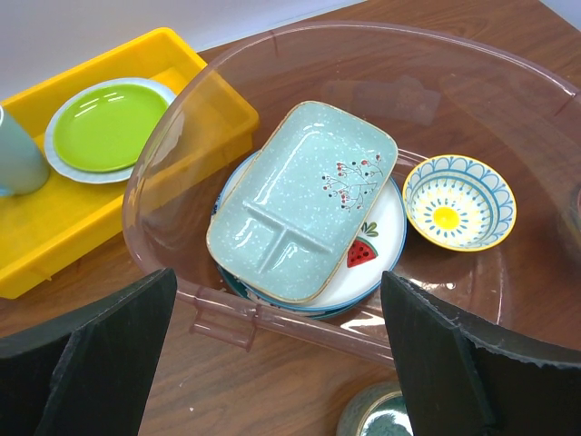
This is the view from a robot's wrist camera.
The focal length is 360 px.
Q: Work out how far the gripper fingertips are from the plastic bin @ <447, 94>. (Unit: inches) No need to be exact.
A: 14 inches
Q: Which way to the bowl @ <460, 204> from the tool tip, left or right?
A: Right
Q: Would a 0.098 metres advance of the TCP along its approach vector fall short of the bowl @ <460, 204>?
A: Yes
